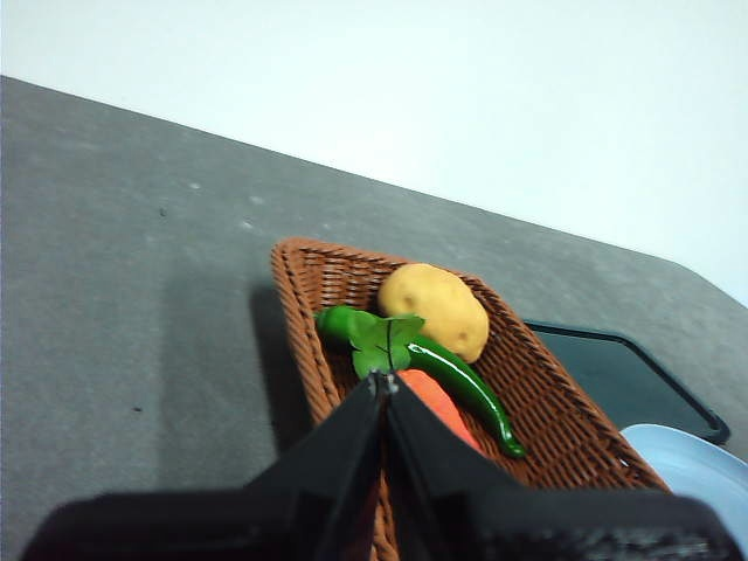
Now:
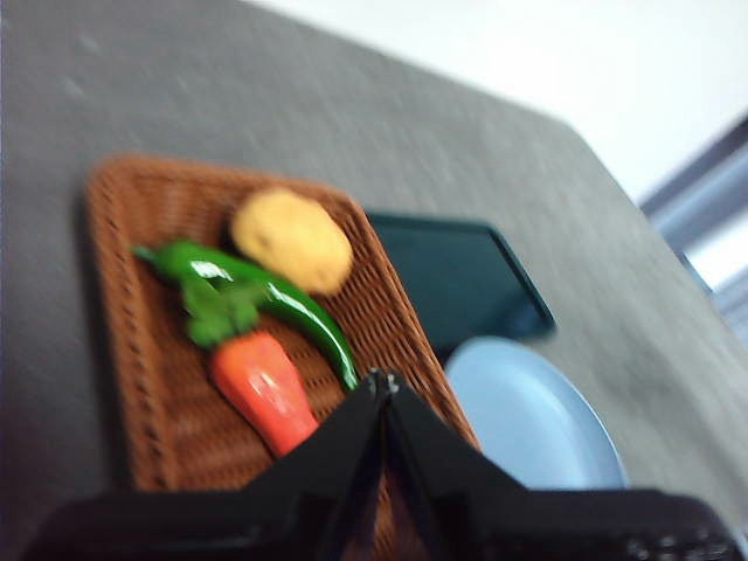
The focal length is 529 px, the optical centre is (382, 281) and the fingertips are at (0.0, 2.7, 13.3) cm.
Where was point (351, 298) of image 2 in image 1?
[494, 361]
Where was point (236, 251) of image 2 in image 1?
[384, 315]
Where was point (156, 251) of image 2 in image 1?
[317, 310]
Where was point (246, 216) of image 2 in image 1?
[391, 281]
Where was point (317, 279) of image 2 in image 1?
[459, 340]
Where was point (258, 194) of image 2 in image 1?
[400, 267]
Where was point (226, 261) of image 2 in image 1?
[377, 316]
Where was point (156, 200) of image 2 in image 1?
[316, 272]
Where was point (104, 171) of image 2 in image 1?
[281, 243]
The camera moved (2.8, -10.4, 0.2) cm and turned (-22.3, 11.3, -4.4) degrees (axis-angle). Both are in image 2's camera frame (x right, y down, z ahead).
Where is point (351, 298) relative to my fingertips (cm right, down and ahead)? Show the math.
In image 1: (494, 361)
Lens distortion: small
Corrected for the turn = (494, 361) rotated by (22.3, -11.3, 4.4) degrees = (389, 156)
Shift in y = 156 - 298 = -142 px
Pixels from centre = 156 - 281 = -125 px
Depth = (focal length * move down - pixels from centre * move ahead) / shift = (529 * (-10.4) - (-125) * 0.2) / (-142) = (-5501.6 - (-25)) / (-142) = -5476.6 / (-142) = 38.6 cm
Right of the camera = (x - centre x) * depth / focal length = (351 - 382) * 38.6 / 529 = -2.3 cm
Down from the camera = (y - centre y) * depth / focal length = (298 - 281) * 38.6 / 529 = 1.2 cm
From the fingertips = (right, down, depth) - fingertips = (-2.3, 1.2, 38.6) - (0.0, 2.7, 13.3) = (-2.3, -1.5, 25.3) cm
Is that point where the fingertips would close? no
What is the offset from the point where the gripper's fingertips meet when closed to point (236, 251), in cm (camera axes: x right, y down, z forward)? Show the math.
In image 1: (384, 315)
Lens distortion: small
Corrected for the turn = (384, 315) rotated by (22.3, -11.3, 4.4) degrees = (280, 97)
Shift in y = 97 - 251 = -154 px
Pixels from centre = 97 - 281 = -184 px
Depth = (focal length * move down - pixels from centre * move ahead) / shift = (529 * (-10.4) - (-184) * 0.2) / (-154) = (-5501.6 - (-36.8)) / (-154) = -5464.8 / (-154) = 35.5 cm
Right of the camera = (x - centre x) * depth / focal length = (236 - 382) * 35.5 / 529 = -9.8 cm
Down from the camera = (y - centre y) * depth / focal length = (251 - 281) * 35.5 / 529 = -2.0 cm
From the fingertips = (right, down, depth) - fingertips = (-9.8, -2.0, 35.5) - (0.0, 2.7, 13.3) = (-9.8, -4.7, 22.2) cm
Is that point where the fingertips would close? no
